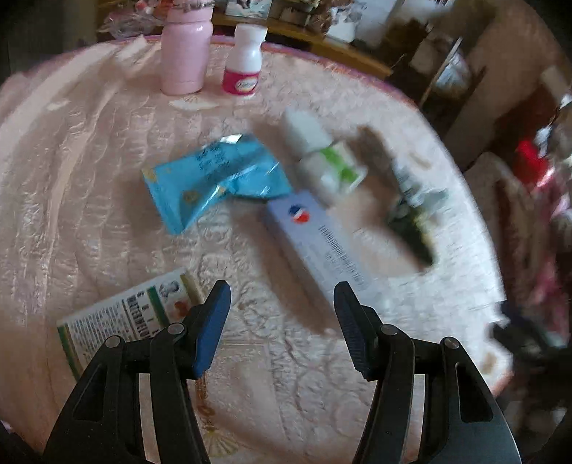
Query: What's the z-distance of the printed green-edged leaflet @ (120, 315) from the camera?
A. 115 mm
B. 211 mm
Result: A.
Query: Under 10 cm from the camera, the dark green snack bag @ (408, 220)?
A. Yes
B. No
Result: B.
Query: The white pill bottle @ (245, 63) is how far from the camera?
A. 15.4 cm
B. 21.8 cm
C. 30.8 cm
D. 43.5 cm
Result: B.
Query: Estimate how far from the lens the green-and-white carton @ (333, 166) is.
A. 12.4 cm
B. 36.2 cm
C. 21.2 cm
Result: C.
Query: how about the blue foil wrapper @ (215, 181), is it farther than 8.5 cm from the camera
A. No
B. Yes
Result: B.
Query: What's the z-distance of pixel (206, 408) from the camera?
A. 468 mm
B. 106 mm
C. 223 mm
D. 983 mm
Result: B.
